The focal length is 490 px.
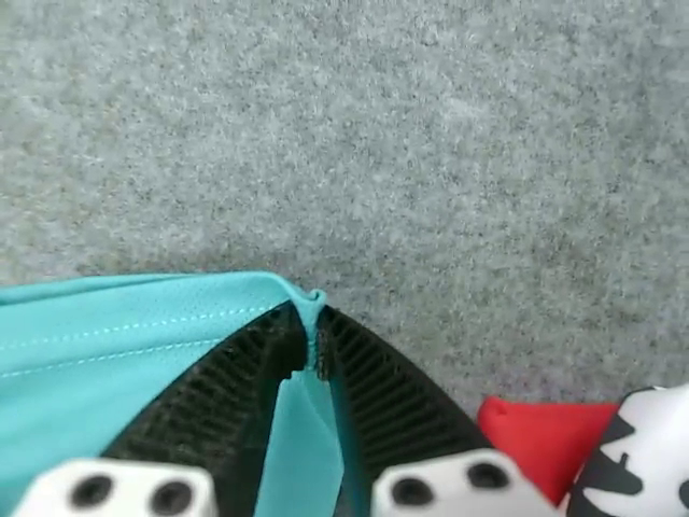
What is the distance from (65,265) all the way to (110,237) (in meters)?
0.016

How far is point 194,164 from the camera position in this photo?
158 millimetres

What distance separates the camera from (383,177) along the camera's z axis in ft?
0.530

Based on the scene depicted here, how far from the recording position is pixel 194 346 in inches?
5.75

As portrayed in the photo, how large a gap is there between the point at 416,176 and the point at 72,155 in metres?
0.111

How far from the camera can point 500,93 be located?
0.166 meters

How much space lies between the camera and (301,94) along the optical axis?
0.532 ft

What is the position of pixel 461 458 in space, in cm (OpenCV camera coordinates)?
(2.0, 3.3, 7.9)

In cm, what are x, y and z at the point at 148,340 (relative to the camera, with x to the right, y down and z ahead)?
(-5.6, 2.6, 14.5)

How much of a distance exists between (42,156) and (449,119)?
0.132 meters

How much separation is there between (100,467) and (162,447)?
0.010 m

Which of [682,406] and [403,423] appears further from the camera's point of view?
[682,406]

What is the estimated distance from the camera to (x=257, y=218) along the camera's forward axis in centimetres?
15.8

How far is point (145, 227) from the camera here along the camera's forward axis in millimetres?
156

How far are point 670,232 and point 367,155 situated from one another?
10.5cm

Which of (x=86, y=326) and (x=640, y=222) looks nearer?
(x=86, y=326)

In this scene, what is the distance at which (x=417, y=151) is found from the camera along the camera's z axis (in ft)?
0.534

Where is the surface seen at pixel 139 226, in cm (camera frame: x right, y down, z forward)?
(-6.3, -0.8, 15.6)

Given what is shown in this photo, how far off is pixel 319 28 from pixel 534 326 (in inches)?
4.79

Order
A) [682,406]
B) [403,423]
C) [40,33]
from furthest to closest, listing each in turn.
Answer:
[40,33] → [682,406] → [403,423]

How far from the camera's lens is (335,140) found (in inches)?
6.36

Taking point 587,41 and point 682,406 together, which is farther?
point 587,41

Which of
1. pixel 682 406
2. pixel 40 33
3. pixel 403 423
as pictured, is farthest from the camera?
pixel 40 33
